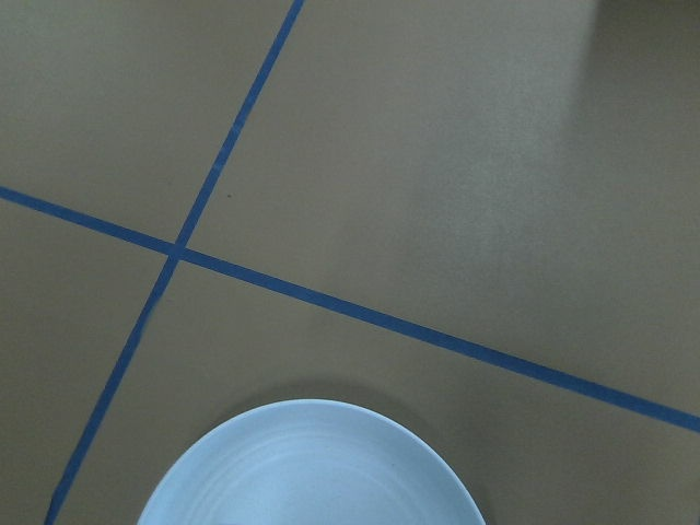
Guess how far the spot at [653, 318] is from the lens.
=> about 349 millimetres
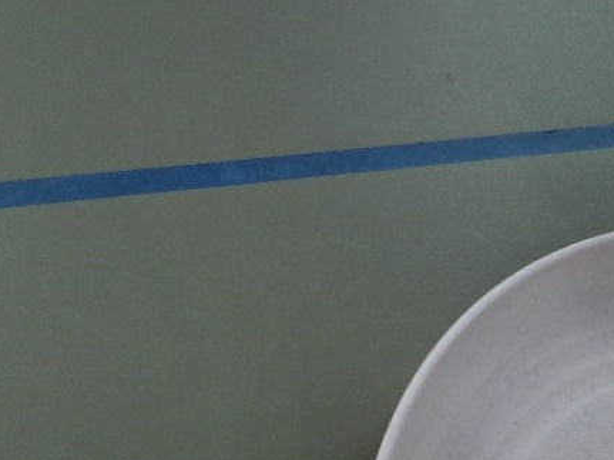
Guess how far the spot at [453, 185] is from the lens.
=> about 238 millimetres
